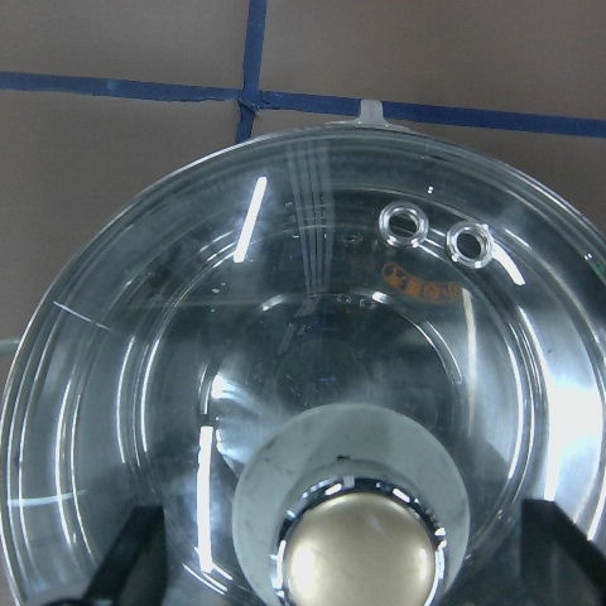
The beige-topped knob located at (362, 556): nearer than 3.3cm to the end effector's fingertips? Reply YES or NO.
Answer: YES
